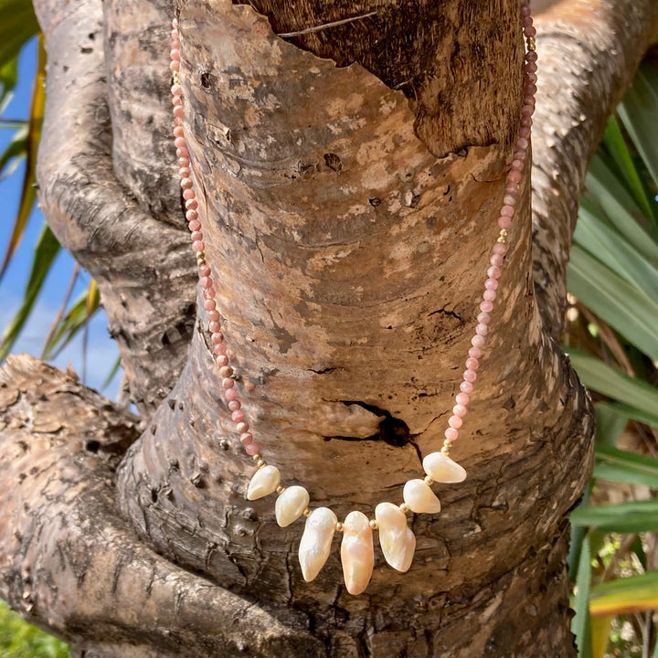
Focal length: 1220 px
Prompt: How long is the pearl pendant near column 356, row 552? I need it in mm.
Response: 25

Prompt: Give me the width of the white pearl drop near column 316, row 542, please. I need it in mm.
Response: 9

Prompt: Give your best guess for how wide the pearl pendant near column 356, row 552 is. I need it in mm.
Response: 10

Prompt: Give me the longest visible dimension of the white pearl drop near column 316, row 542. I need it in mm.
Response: 23

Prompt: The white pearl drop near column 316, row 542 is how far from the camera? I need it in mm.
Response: 371

